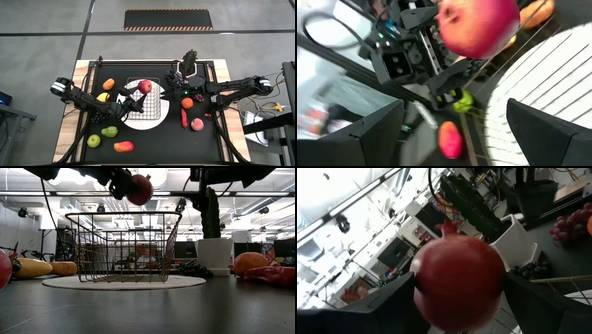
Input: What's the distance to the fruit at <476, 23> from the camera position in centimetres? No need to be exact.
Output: 14 centimetres
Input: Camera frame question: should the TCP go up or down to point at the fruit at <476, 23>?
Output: up
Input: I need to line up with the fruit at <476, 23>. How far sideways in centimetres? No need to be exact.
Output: right: 2 centimetres
